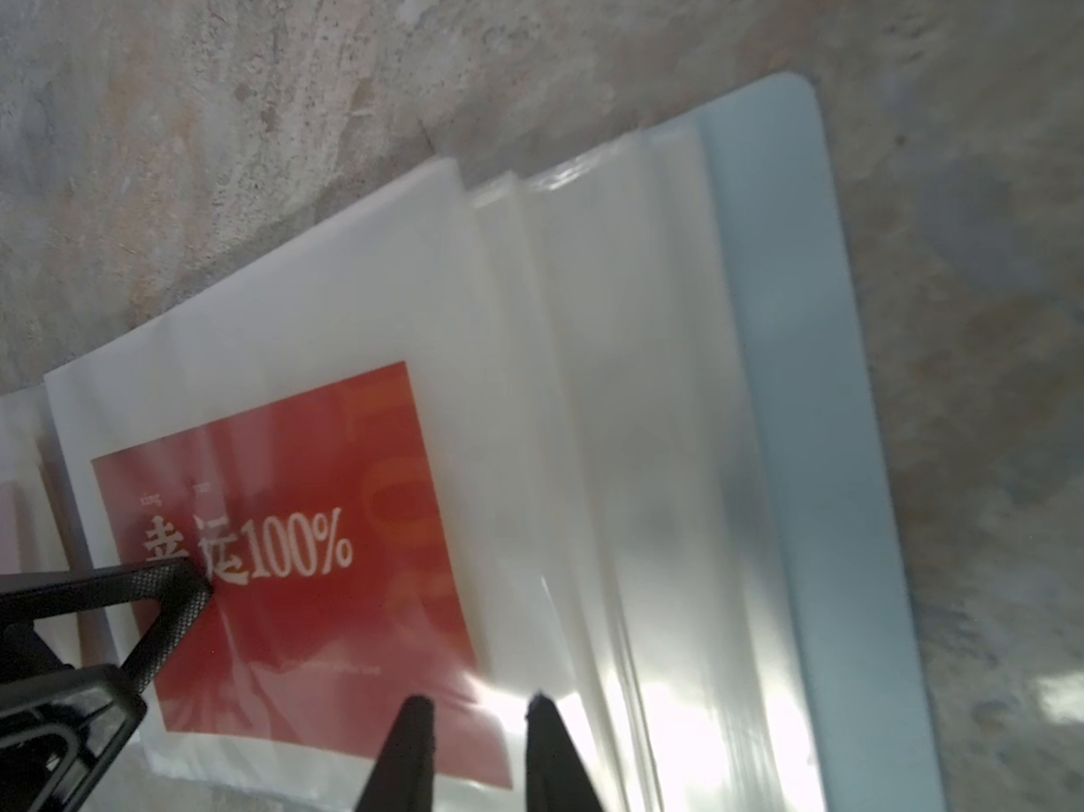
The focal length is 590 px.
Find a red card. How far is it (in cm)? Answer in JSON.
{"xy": [288, 494], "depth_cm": 16.7}
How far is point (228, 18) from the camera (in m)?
0.17
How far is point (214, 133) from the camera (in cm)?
18.4
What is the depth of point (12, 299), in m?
0.28
